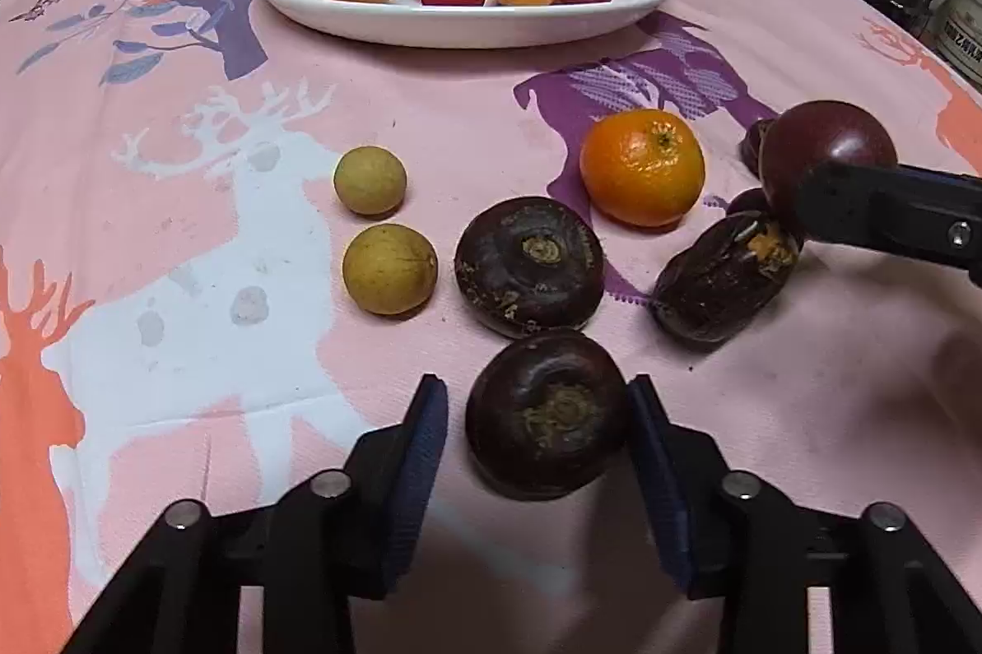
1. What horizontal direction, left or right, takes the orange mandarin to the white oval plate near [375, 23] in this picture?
left
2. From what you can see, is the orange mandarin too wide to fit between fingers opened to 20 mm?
Yes.
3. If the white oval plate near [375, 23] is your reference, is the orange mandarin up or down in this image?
down
